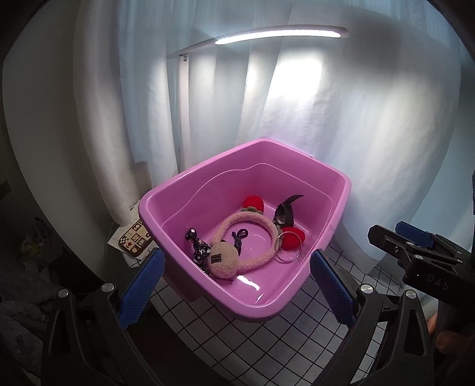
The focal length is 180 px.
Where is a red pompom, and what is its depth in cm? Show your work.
Position in the image: (254, 201)
Endpoints: (244, 200), (263, 204)
Size in pixels = sqrt((263 - 244)^2 + (204 - 200)^2) = 19 px
Real size: about 5.3 cm
Distance from the camera = focal length * real size / size in pixels = 180 * 5.3 / 19 = 50.2 cm
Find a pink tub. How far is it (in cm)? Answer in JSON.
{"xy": [211, 191], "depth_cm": 38.5}
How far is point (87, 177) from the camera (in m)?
0.344
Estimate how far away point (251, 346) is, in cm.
25.5
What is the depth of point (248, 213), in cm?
46.3
